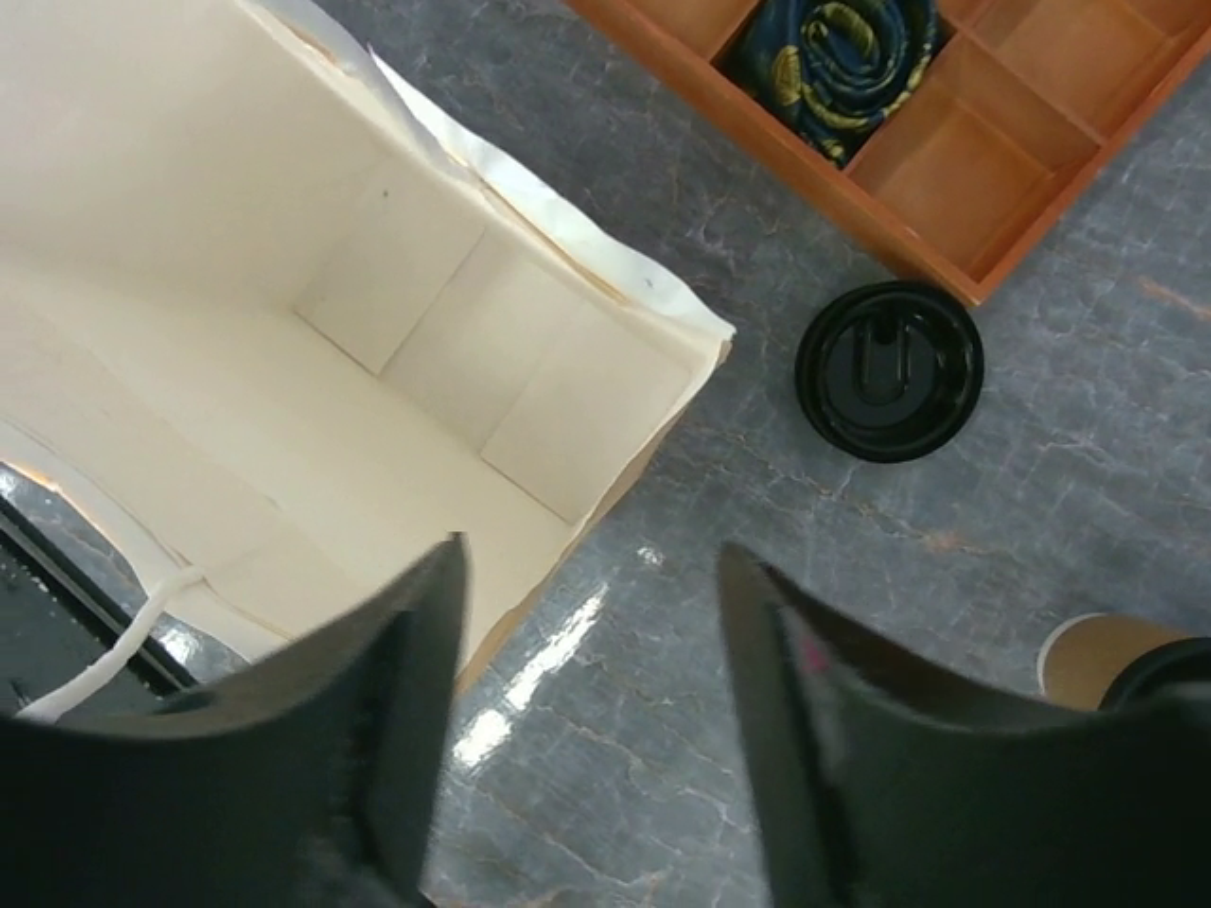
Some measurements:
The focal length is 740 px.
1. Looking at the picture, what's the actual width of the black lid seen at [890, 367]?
9.1 cm
